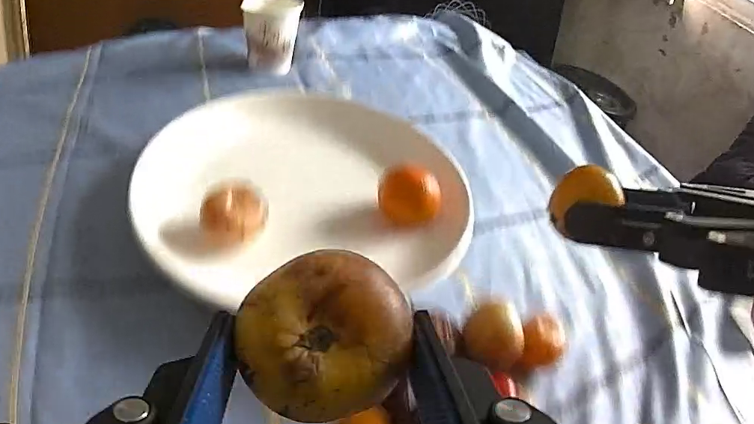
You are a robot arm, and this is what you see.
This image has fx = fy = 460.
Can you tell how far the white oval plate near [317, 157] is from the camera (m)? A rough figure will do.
around 0.41 m

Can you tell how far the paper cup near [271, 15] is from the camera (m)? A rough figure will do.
around 0.48 m

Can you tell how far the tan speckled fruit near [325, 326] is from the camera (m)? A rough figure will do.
around 0.11 m

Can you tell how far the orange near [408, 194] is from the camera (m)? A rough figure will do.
around 0.33 m

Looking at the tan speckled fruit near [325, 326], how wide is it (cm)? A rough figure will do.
around 4 cm

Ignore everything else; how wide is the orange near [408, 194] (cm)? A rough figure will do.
around 5 cm

